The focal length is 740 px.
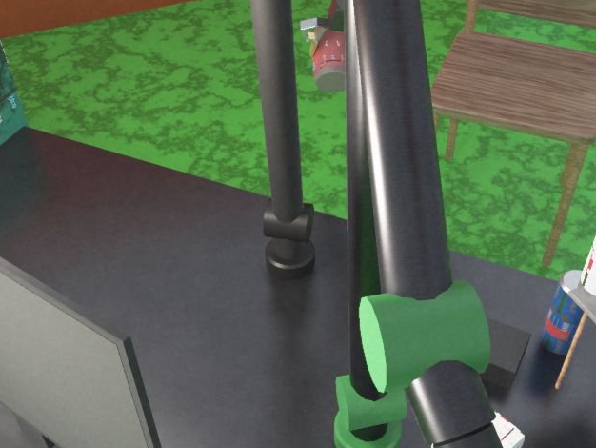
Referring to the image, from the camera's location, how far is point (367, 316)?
51.9cm

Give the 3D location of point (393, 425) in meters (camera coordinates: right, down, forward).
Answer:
(0.126, 0.264, 0.967)

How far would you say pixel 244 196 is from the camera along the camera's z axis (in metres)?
1.358

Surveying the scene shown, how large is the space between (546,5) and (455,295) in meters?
1.753

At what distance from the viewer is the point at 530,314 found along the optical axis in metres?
1.145

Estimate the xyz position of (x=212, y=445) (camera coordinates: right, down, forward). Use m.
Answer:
(-0.114, 0.296, 0.990)

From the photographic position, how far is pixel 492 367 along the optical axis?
3.382ft

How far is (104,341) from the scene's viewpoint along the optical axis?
1.970ft

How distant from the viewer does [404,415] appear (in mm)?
907

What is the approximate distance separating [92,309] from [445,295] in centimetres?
79.1

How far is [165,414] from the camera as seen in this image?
1.028 m

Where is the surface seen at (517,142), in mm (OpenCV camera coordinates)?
(753, -279, 2538)

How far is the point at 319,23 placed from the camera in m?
1.257

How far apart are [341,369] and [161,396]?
0.259m

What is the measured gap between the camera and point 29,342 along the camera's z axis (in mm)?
720
